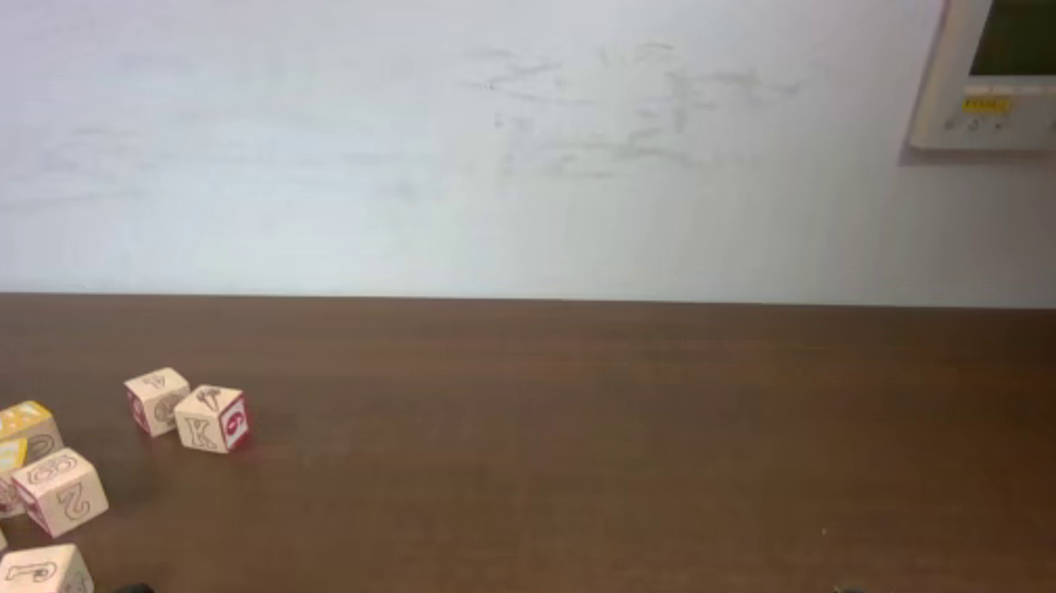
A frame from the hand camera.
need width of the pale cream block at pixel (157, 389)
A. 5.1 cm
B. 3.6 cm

B

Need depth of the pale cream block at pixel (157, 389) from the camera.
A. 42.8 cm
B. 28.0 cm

A

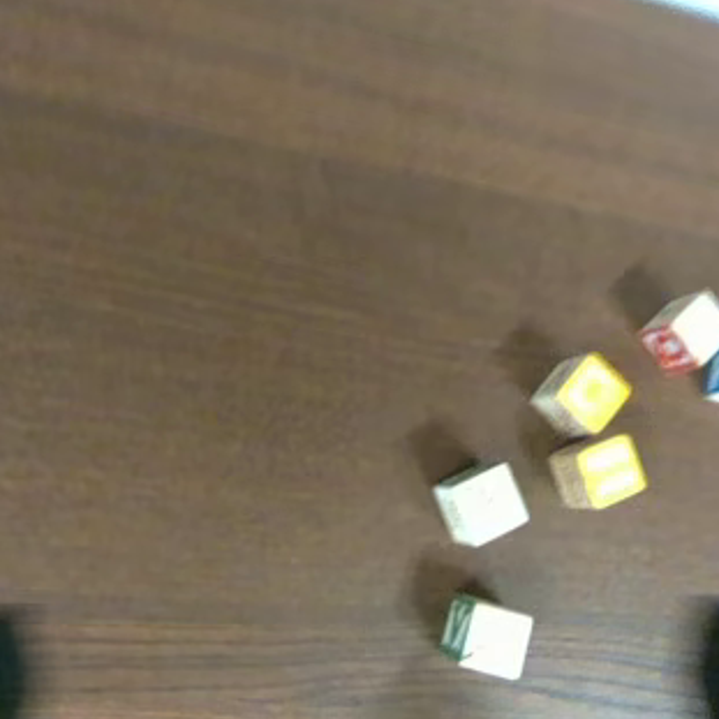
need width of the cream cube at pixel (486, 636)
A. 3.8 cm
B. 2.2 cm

A

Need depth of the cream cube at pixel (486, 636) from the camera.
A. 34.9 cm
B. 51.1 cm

A

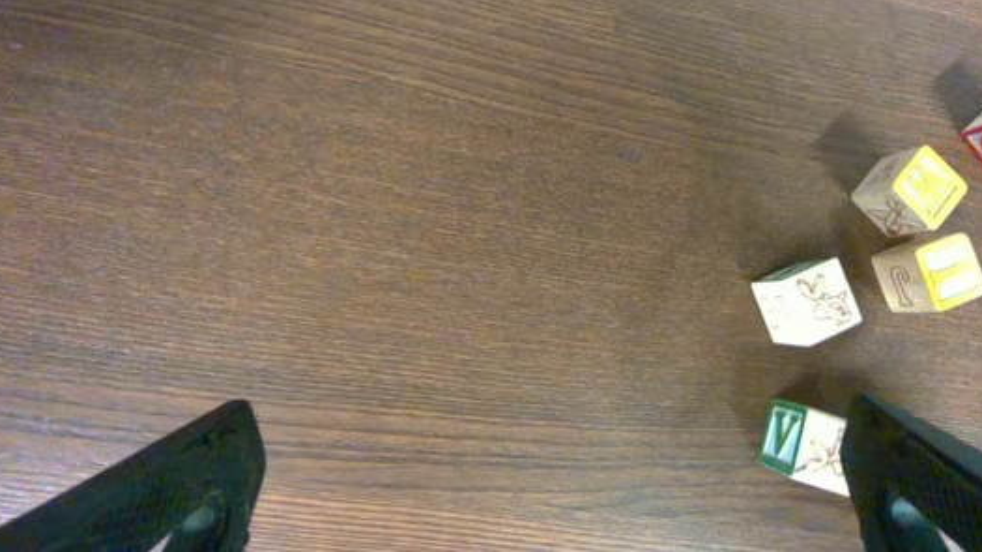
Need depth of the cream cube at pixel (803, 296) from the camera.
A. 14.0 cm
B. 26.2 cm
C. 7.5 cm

B

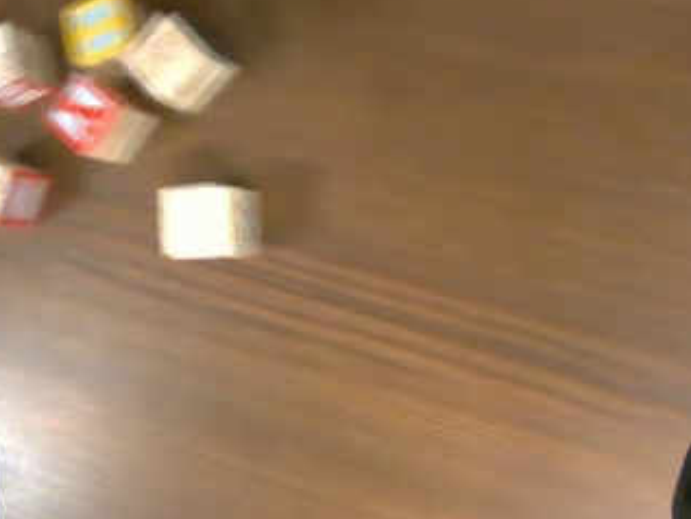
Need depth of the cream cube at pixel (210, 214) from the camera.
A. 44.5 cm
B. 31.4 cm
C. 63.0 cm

B

